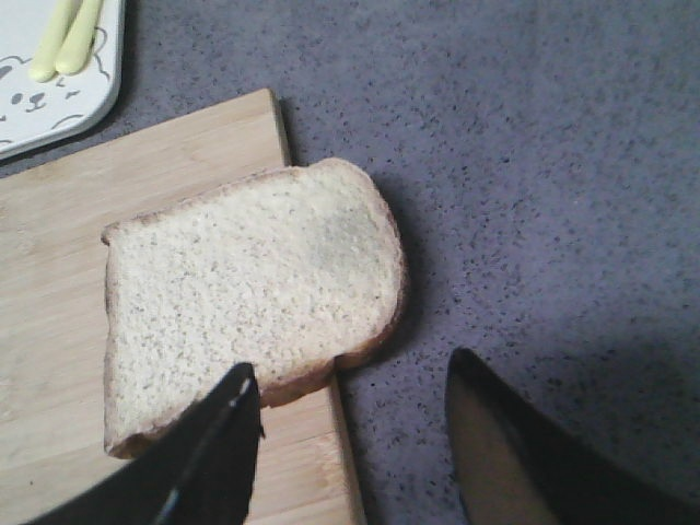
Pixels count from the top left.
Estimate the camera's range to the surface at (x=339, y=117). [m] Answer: 0.311 meters
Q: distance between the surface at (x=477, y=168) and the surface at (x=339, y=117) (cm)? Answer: 8.7 centimeters
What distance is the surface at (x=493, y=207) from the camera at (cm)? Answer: 26.2 centimeters
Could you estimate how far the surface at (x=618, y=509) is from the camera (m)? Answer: 0.060 meters
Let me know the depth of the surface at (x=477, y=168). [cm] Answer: 27.3 centimeters
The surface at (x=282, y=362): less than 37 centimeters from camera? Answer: Yes
